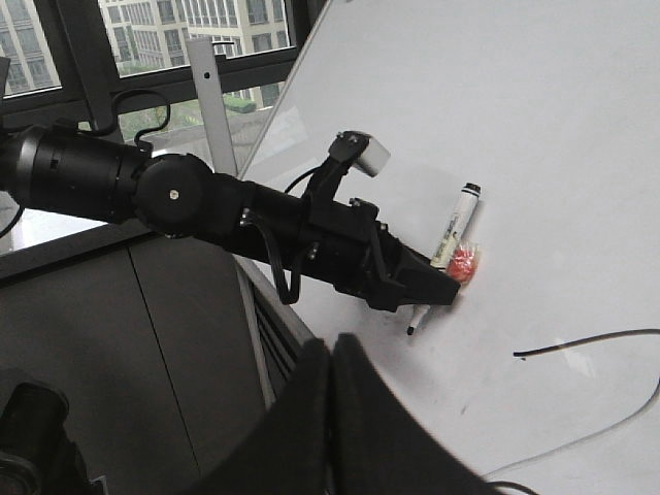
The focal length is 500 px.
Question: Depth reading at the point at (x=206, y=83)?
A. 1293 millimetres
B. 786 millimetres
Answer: B

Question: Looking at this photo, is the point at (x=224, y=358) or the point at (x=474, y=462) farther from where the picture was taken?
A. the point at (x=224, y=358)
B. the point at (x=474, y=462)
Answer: A

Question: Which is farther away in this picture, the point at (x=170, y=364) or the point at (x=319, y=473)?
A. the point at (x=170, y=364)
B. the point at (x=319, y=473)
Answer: A

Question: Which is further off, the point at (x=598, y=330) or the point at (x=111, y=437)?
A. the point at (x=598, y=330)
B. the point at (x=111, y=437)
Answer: B

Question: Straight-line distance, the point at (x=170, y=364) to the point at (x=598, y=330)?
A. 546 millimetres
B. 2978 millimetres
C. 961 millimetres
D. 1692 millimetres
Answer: C

